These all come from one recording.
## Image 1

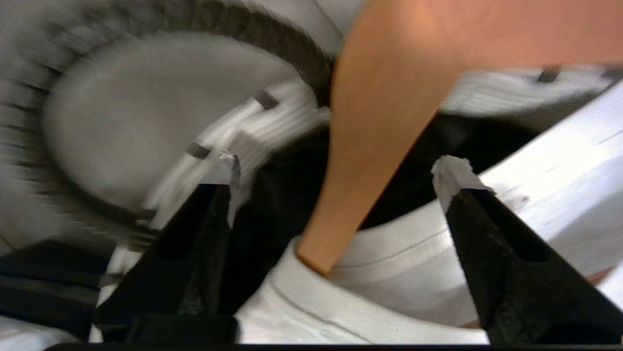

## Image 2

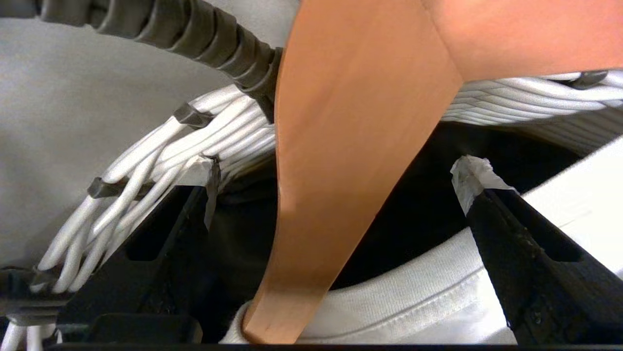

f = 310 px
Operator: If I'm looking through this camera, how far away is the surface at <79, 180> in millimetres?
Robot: 424 mm
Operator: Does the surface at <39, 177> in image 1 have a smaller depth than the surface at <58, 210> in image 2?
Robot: yes
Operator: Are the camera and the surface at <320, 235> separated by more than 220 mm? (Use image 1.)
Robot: no
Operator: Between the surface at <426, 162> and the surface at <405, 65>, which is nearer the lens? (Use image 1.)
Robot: the surface at <405, 65>
